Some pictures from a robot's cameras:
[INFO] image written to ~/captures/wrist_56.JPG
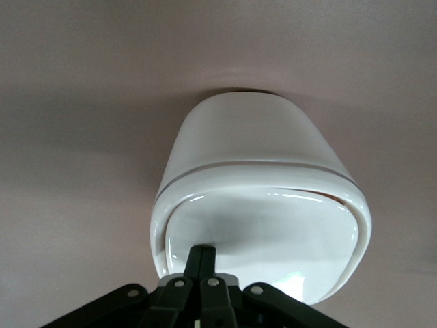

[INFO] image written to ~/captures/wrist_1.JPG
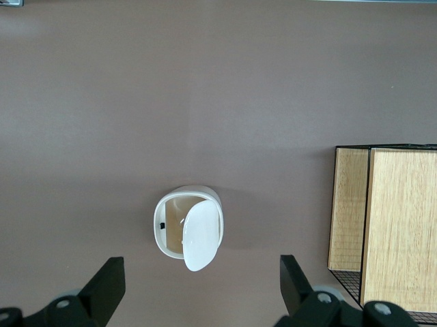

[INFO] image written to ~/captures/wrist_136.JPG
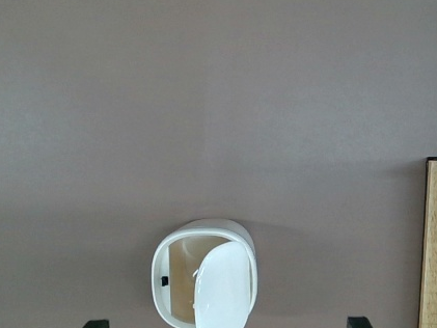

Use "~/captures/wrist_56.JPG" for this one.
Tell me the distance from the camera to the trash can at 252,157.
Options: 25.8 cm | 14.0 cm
14.0 cm
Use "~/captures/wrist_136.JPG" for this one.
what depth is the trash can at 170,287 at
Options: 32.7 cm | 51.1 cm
51.1 cm
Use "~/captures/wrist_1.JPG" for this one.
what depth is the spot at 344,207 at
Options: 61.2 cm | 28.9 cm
61.2 cm
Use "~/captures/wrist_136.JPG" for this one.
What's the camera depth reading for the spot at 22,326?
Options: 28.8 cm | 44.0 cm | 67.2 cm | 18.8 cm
67.2 cm
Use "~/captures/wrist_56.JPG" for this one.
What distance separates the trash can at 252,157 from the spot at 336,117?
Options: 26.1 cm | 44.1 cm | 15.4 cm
15.4 cm
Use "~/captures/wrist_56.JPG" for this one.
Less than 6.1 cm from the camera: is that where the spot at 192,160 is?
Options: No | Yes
No
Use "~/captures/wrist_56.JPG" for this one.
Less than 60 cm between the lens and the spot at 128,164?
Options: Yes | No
Yes
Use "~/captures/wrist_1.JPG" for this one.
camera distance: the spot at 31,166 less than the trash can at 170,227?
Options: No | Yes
No
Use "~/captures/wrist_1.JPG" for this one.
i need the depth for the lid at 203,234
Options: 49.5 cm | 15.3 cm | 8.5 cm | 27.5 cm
49.5 cm
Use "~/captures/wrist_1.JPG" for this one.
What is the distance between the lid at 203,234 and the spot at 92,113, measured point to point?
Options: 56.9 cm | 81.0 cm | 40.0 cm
40.0 cm
